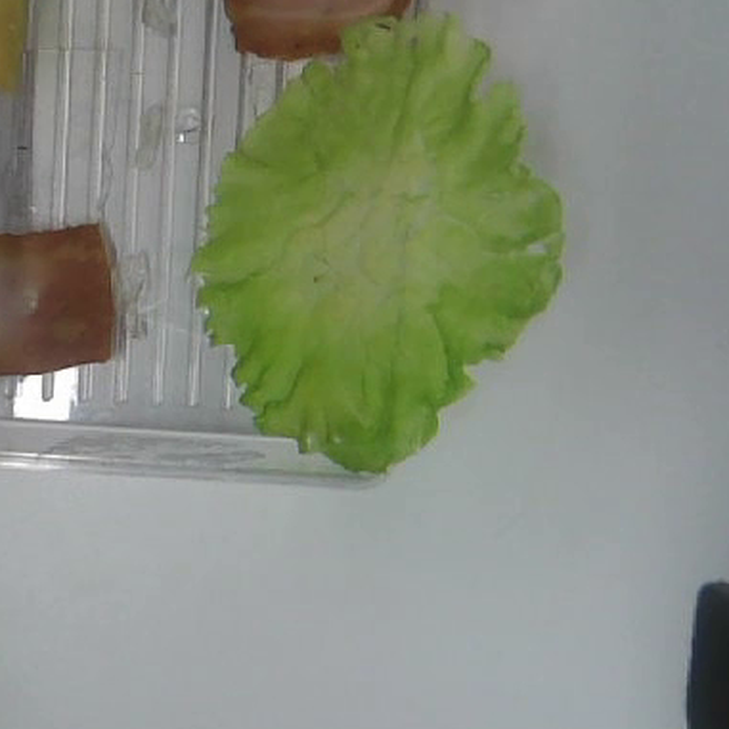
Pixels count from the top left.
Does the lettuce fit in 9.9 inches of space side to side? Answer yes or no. yes
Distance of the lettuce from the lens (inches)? about 9.7 inches
